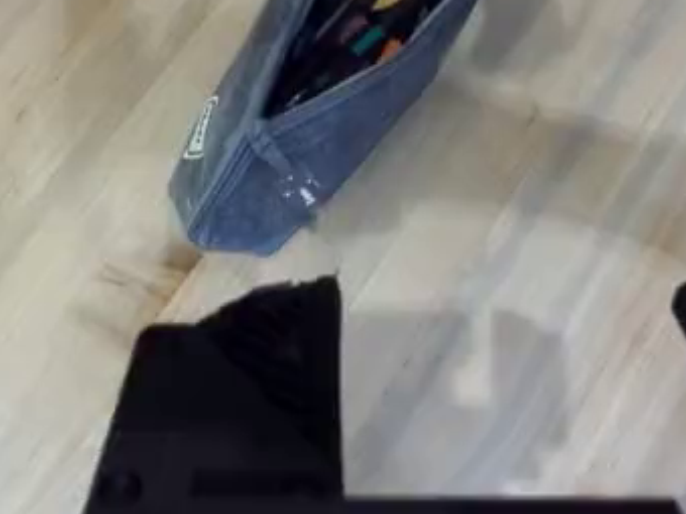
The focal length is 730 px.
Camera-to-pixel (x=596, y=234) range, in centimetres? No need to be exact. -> Roughly 46 cm.
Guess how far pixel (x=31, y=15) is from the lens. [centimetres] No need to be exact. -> Maybe 47 cm.
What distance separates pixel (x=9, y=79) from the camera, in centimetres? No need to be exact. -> 46 cm, roughly.
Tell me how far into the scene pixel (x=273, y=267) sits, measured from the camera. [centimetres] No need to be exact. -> The camera is 45 cm from pixel (x=273, y=267).
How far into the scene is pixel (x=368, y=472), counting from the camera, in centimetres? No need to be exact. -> 43 cm or so.
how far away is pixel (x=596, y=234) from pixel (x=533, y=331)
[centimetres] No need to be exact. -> Close to 7 cm.
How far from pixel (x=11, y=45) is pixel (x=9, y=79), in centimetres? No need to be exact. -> Roughly 2 cm in a straight line.
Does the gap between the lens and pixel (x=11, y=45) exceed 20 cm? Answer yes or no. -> yes
